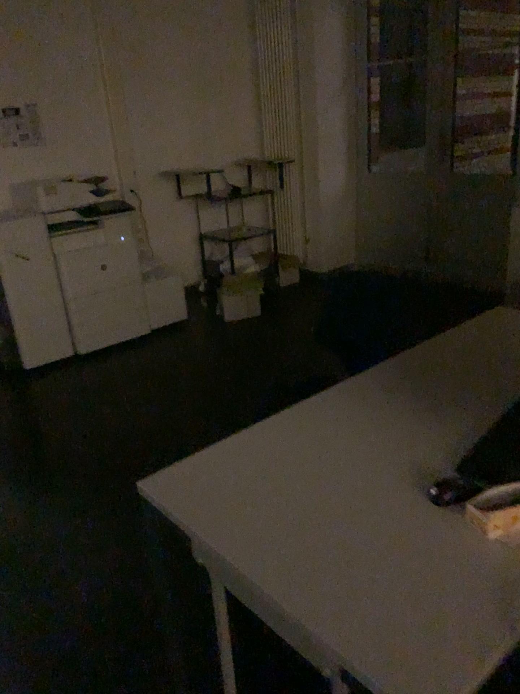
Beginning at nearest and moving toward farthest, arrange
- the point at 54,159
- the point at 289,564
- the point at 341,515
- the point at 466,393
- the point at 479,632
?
the point at 479,632 → the point at 289,564 → the point at 341,515 → the point at 466,393 → the point at 54,159

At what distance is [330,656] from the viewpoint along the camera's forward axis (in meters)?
0.89

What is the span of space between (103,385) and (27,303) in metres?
0.78

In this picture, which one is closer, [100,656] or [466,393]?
[466,393]

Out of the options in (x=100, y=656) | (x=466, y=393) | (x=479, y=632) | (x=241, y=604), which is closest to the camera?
(x=479, y=632)

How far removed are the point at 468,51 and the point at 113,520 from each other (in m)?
4.11

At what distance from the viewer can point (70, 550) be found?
87.0 inches

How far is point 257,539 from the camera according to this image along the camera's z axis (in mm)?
1119

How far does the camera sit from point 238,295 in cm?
464

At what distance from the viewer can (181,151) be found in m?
4.99

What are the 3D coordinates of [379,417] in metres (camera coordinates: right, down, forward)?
(0.31, 0.20, 1.52)

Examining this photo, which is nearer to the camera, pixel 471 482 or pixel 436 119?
pixel 471 482

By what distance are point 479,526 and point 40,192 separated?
364 centimetres

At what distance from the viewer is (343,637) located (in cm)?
90

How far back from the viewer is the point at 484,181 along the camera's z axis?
4.53m

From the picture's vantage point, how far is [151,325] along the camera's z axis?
446 centimetres

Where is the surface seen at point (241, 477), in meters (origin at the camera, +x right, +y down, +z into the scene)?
(-0.04, 0.31, 1.31)

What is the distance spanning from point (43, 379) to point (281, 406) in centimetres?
204

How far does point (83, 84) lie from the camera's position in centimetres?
442

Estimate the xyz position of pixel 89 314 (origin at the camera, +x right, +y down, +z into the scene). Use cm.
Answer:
(-119, -17, 407)

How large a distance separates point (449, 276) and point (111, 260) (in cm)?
276

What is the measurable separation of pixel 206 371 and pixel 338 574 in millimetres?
2673

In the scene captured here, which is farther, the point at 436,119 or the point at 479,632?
the point at 436,119
